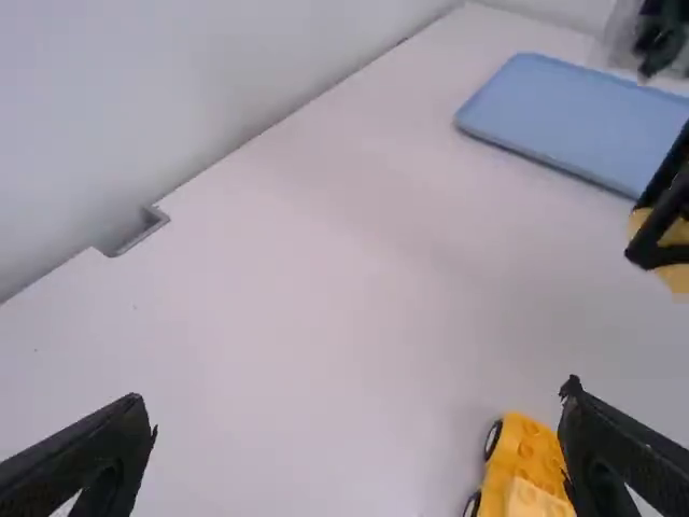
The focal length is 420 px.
Q: Which of these is closer to the viewer: the surface at 290,487 or the surface at 474,149? Use a full sentence.
A: Out of the surface at 290,487 and the surface at 474,149, closest to the camera is the surface at 290,487.
Q: Please report the distance between the lens and the surface at 531,391. Use a full sentence.
A: The range from the camera to the surface at 531,391 is 31.3 cm.
Q: How far is the surface at 450,241 from me, looking through this camera? Use a full sentence.
A: The range from the camera to the surface at 450,241 is 40.9 cm.
Q: depth of the surface at 423,380
Use a full sentence.
A: Along the camera's viewing axis, the surface at 423,380 is 31.4 cm out.
